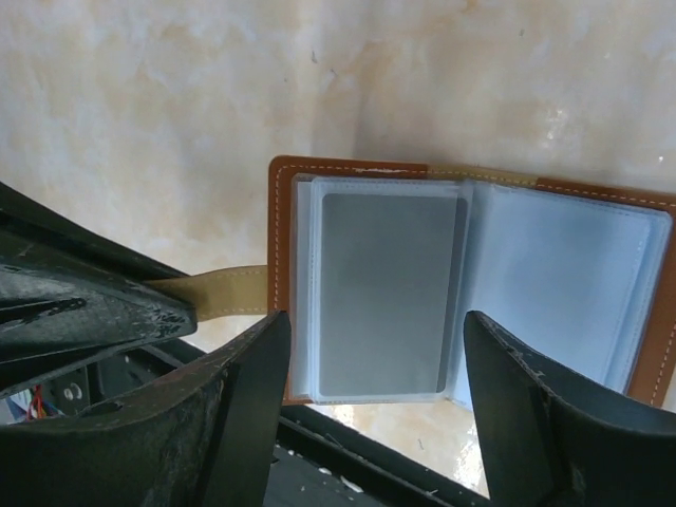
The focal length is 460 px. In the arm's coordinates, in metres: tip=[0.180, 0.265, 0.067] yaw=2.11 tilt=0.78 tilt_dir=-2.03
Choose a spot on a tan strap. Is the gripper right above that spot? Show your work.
Tan strap: pixel (225, 293)
Spot straight below the gripper: (415, 294)
Error right in the image ≈ -0.060 m
Error up in the image ≈ 0.002 m
Image right, in the arm's axes = (cos(yaw), sin(yaw)) = (cos(2.11), sin(2.11)) = (-0.513, 0.858)
Image up, in the arm's axes = (-sin(yaw), cos(yaw)) = (-0.858, -0.513)
Move = error right × image right + error up × image up = -0.060 × (-0.513, 0.858) + 0.002 × (-0.858, -0.513) = (0.029, -0.053) m
New position = tip + move = (0.180, 0.265) + (0.029, -0.053) = (0.209, 0.212) m
Distance to move = √(0.029² + (-0.053)²) = 0.060 m
Lined up (within 0.02 m)? 0.060 ≥ 0.02, so no
